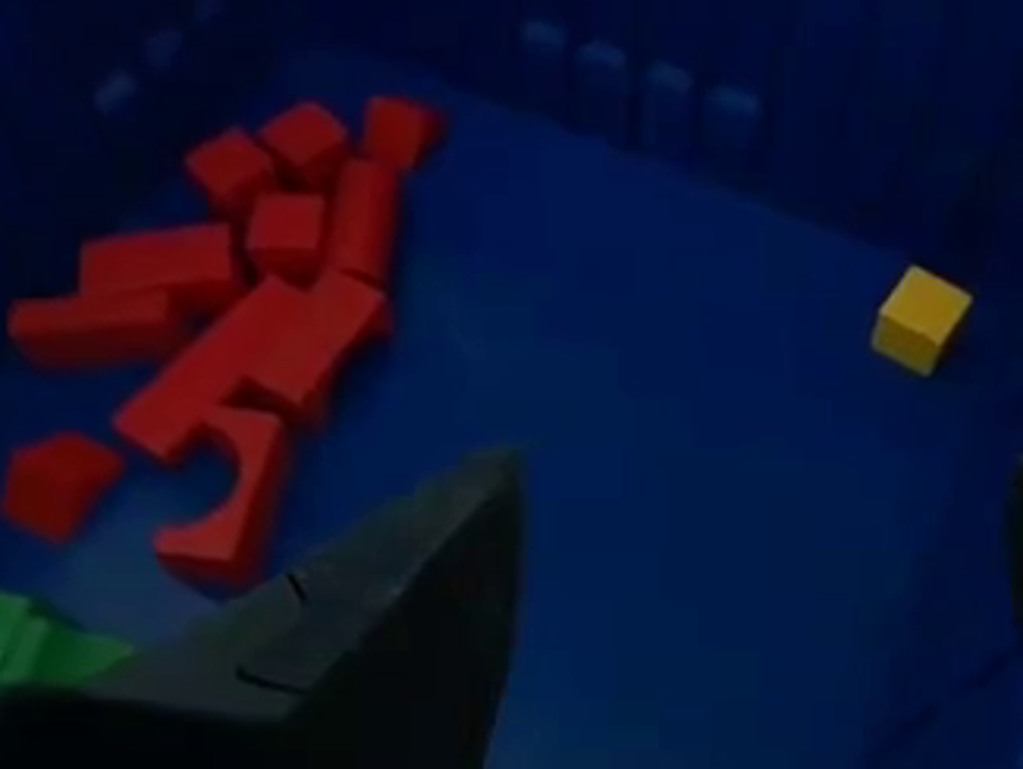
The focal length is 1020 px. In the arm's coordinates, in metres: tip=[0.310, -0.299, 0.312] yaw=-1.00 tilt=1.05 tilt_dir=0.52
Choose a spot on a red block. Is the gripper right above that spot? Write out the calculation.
Red block: pixel (64, 472)
Where the gripper would land: below the picture
Error right in the picture ≈ -0.209 m
Error up in the picture ≈ 0.139 m
Picture right, in the arm's axes = (cos(yaw), sin(yaw)) = (cos(-1.00), sin(-1.00)) = (0.540, -0.841)
Picture up, in the arm's axes = (-sin(yaw), cos(yaw)) = (0.841, 0.540)
Move = error right × picture right + error up × picture up = -0.209 × (0.540, -0.841) + 0.139 × (0.841, 0.540) = (0.004, 0.251) m
Target = tip + move = (0.310, -0.299) + (0.004, 0.251) = (0.314, -0.048) m
Distance to move = √(0.004² + 0.251²) = 0.251 m
Lined up (within 0.02 m)? 0.251 ≥ 0.02, so no
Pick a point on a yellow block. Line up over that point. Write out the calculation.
Yellow block: pixel (927, 306)
Where the gripper would land: below the picture
Error right in the picture ≈ 0.130 m
Error up in the picture ≈ 0.221 m
Picture right, in the arm's axes = (cos(yaw), sin(yaw)) = (cos(-1.00), sin(-1.00)) = (0.540, -0.841)
Picture up, in the arm's axes = (-sin(yaw), cos(yaw)) = (0.841, 0.540)
Move = error right × picture right + error up × picture up = 0.130 × (0.540, -0.841) + 0.221 × (0.841, 0.540) = (0.256, 0.010) m
Target = tip + move = (0.310, -0.299) + (0.256, 0.010) = (0.566, -0.289) m
Distance to move = √(0.256² + 0.010²) = 0.256 m
Lined up before moving (within 0.02 m)? 0.256 ≥ 0.02, so no
